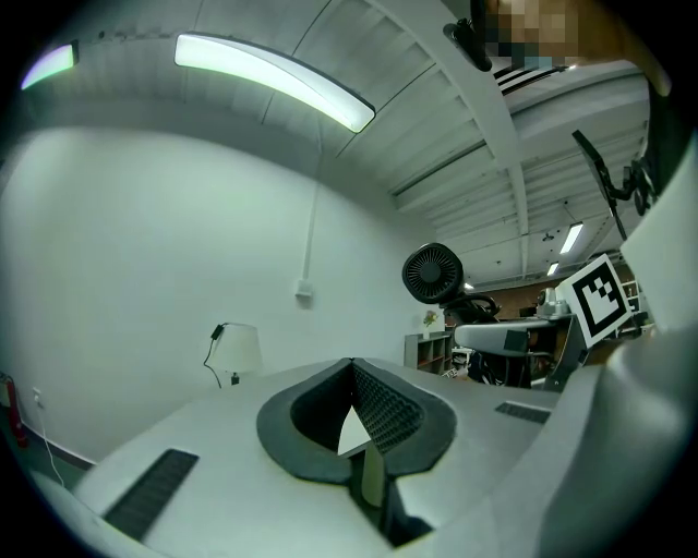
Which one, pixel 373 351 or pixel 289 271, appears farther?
pixel 373 351

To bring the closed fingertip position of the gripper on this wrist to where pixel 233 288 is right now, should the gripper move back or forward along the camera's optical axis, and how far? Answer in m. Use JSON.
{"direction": "forward", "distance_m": 0.610}

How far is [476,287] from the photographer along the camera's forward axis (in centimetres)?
513.8

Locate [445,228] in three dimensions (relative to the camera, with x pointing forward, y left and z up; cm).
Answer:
(242.2, -153.4, 80.8)

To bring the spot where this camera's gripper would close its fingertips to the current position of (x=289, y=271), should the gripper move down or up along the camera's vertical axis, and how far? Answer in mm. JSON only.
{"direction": "up", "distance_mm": 86}

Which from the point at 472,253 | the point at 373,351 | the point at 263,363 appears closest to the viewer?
the point at 263,363

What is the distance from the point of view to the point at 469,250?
2720 millimetres

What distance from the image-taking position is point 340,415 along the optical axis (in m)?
0.087

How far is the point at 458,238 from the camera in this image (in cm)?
266.9

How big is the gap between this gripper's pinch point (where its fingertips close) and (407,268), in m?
0.132

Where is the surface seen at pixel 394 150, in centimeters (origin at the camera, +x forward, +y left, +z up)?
(123.4, -38.0, 113.6)

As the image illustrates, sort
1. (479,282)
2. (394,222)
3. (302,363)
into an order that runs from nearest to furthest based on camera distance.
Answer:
(302,363) → (394,222) → (479,282)

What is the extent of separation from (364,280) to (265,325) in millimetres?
765

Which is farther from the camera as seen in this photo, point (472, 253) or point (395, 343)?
point (472, 253)

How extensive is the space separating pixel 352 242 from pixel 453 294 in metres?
1.133

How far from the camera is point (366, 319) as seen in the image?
120.7cm

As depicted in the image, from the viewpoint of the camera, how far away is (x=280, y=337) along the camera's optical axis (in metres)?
0.817

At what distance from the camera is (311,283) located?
940mm

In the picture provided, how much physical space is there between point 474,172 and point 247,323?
2.021m

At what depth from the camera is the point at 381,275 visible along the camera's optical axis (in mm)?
1394

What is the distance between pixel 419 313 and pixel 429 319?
0.455ft

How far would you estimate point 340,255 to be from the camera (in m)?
1.166

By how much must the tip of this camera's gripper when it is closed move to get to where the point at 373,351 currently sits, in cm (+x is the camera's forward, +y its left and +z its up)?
(107.8, -15.8, -51.4)

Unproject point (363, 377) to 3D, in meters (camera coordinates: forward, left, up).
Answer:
(0.091, -0.007, -0.062)

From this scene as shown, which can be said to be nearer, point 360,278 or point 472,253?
point 360,278

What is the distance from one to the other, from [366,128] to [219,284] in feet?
4.922

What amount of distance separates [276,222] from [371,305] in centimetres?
88.8
